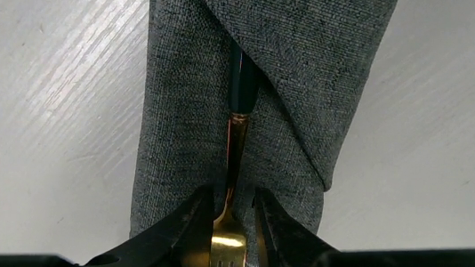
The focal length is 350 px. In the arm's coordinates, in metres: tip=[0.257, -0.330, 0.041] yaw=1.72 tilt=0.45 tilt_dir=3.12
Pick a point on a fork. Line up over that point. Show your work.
Fork: at (228, 258)
Where the gripper would land: (233, 192)
Error right in the image ≈ -0.003 m
Error up in the image ≈ -0.029 m
Image right, in the arm's axes = (cos(yaw), sin(yaw)) = (cos(1.72), sin(1.72)) = (-0.149, 0.989)
Image up, in the arm's axes = (-sin(yaw), cos(yaw)) = (-0.989, -0.149)
Move = error right * image right + error up * image up = -0.003 * (-0.149, 0.989) + (-0.029) * (-0.989, -0.149) = (0.029, 0.001) m
Target = tip + move = (0.257, -0.330) + (0.029, 0.001) = (0.286, -0.329) m
Length of the move = sqrt(0.029^2 + 0.001^2) = 0.029 m
Already lined up (within 0.02 m)? 0.029 >= 0.02, so no
